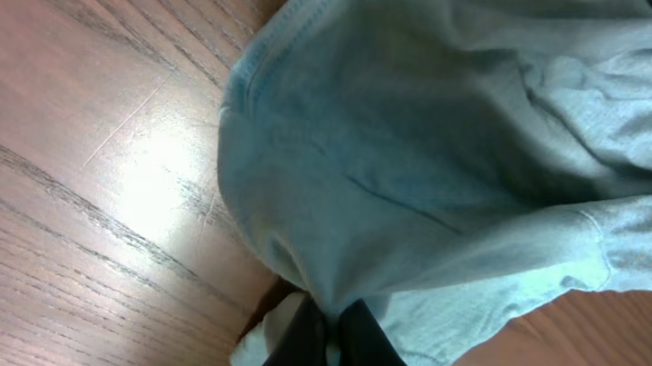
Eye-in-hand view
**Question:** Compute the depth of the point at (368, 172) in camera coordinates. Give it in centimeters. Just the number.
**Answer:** 15.3

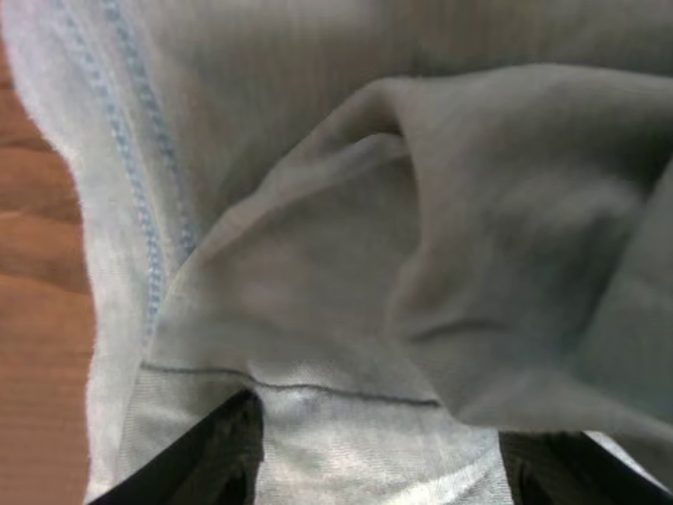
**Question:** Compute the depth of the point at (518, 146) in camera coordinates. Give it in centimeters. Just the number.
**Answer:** 7.4

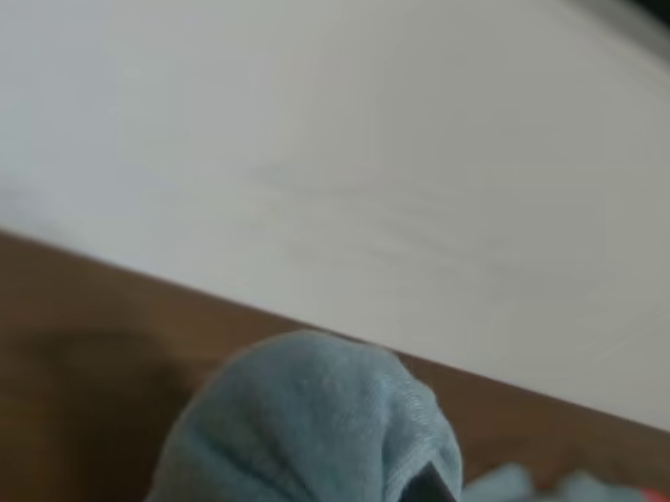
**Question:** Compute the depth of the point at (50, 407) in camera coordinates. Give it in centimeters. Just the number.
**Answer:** 37.2

